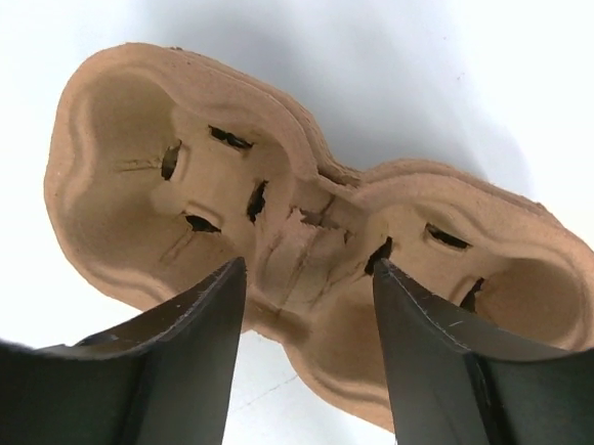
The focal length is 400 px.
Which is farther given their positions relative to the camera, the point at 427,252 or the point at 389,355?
the point at 427,252

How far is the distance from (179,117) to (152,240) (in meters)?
0.055

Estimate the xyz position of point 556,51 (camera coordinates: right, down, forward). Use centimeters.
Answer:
(12.4, -8.2, 18.4)

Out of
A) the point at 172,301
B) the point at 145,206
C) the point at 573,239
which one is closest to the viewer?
the point at 172,301

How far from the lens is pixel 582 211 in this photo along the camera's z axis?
19.6 cm

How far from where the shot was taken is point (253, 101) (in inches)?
5.07

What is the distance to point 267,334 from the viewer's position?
0.152m

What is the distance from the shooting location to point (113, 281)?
16.6 centimetres

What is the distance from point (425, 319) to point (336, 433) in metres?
0.188

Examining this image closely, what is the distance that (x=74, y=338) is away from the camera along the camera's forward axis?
0.260 meters

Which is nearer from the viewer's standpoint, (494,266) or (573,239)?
(573,239)

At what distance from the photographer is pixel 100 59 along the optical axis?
136 millimetres

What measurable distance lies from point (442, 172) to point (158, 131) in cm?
11.5

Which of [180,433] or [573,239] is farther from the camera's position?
[573,239]

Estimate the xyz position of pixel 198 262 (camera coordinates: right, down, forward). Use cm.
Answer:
(-4.3, 1.8, 17.8)

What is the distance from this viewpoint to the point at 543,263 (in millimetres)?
140

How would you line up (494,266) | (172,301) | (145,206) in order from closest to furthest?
(172,301)
(494,266)
(145,206)

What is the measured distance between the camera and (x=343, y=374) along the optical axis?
154mm

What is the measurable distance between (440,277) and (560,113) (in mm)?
105

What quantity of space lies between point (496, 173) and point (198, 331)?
17.1 cm

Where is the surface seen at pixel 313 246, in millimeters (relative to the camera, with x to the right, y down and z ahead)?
(6, 8, 138)

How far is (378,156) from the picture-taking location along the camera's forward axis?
0.675 feet

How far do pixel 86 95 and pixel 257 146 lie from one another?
2.45 inches
